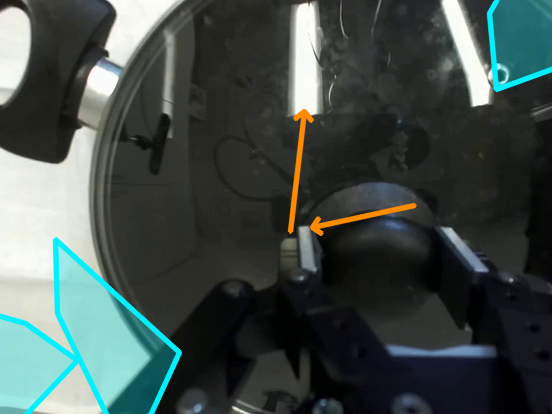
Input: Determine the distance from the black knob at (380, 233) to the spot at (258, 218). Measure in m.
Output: about 0.078 metres
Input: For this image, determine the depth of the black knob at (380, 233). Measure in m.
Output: about 0.151 metres
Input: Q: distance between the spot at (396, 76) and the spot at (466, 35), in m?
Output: about 0.035 metres
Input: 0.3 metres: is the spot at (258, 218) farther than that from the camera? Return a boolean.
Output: false
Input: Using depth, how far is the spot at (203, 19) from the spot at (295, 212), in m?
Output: about 0.099 metres
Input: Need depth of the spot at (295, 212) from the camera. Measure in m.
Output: about 0.210 metres
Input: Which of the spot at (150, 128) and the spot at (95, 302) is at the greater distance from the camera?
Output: the spot at (95, 302)
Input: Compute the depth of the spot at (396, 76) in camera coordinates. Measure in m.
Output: about 0.190 metres
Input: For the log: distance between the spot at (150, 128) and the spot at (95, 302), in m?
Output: about 0.221 metres
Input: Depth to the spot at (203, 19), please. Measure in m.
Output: about 0.193 metres
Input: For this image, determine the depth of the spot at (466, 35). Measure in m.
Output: about 0.183 metres
